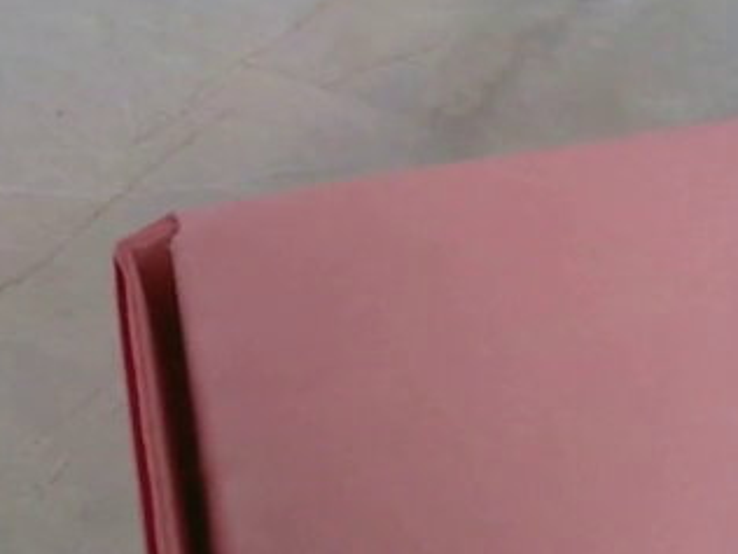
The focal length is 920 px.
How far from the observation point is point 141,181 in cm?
17.1

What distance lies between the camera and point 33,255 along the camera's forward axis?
16.1cm

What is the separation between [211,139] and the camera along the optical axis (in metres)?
0.177

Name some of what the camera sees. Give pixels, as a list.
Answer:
- pink paper box (568,501)

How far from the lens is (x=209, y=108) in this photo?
180 mm

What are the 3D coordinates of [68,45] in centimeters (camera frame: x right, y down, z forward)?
(-6.2, -4.8, 18.4)

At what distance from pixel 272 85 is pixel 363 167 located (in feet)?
0.086

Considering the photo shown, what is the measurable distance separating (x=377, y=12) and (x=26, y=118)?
0.076 meters

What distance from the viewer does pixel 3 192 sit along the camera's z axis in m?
0.166

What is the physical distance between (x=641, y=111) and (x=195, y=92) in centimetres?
8.8

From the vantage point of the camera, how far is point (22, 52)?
182 mm

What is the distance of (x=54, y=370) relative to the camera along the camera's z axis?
0.151 meters

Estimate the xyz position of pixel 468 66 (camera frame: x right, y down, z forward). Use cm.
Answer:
(1.9, -4.2, 19.2)

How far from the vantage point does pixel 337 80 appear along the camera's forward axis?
0.187 metres
